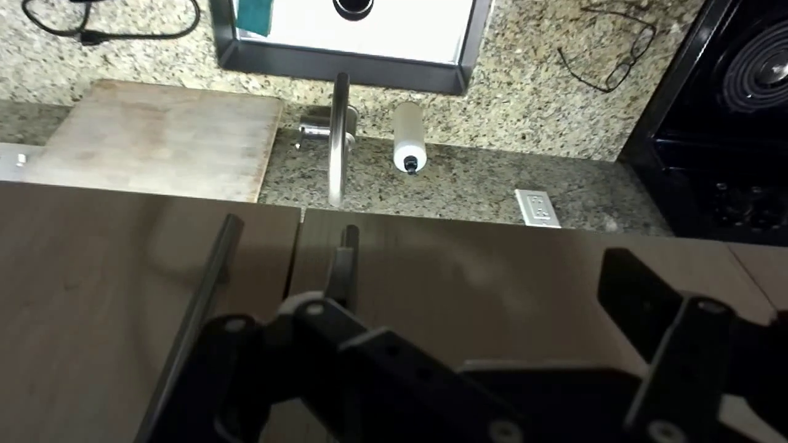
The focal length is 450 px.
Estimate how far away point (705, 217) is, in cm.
83.5
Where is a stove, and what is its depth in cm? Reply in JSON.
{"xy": [727, 122], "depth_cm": 95.6}
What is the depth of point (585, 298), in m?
0.366
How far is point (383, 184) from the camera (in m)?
0.912
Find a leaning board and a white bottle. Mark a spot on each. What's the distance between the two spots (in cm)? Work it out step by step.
Leaning board: pixel (165, 142), depth ≈ 83.3 cm
White bottle: pixel (409, 138), depth ≈ 87.0 cm
Offset across the image ≈ 45.1 cm
Depth offset = 87.0 - 83.3 = 3.7 cm
Total distance = √(offset across the image² + depth offset²) = √(45.1² + 3.7²) = 45.3 cm
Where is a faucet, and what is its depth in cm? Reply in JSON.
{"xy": [338, 142], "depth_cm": 64.9}
